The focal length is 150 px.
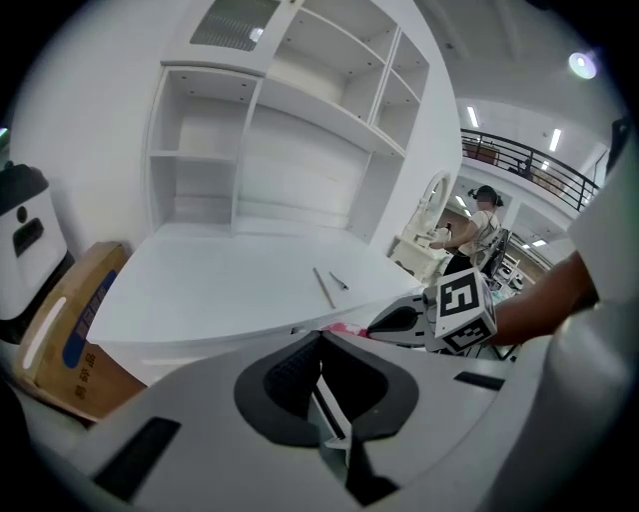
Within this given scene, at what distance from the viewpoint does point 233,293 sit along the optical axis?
0.285m

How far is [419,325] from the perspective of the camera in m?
0.193

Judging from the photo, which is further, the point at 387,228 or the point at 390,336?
the point at 387,228

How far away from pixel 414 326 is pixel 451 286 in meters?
0.082

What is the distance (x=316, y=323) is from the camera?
1.013 feet

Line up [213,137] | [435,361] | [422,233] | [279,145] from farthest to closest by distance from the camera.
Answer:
[422,233], [279,145], [213,137], [435,361]

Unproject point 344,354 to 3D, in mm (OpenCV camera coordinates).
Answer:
(15, 56, 78)

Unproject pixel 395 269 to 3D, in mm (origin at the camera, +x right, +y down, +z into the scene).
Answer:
(361, 55, 659)

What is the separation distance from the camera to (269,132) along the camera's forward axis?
1.731 ft

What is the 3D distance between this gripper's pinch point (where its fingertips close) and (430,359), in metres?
0.073

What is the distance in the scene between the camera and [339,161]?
74.4 centimetres

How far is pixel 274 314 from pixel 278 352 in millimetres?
220

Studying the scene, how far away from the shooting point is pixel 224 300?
0.861 ft

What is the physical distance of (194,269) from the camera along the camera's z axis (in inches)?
11.75

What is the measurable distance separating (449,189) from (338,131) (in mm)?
1845

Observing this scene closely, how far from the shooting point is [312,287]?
1.243 feet

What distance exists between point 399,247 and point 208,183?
1.588m

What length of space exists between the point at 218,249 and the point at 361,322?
1.695 ft

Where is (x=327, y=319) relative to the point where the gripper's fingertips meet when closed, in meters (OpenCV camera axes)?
(0.014, 0.086, 0.216)

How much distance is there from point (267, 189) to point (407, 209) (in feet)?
4.226

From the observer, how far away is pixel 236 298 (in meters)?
0.278

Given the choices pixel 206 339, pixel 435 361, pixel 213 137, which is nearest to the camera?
pixel 435 361

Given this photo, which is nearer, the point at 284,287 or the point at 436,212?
the point at 284,287

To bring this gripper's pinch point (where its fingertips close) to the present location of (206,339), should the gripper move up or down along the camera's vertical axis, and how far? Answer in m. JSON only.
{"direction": "down", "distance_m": 0.076}

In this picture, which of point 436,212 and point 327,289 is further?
point 436,212

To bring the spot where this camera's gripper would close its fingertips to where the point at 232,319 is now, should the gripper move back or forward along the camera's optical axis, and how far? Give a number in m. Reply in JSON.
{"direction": "forward", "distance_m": 0.126}

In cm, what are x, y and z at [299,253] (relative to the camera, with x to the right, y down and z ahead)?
(-6.6, -1.4, 51.4)
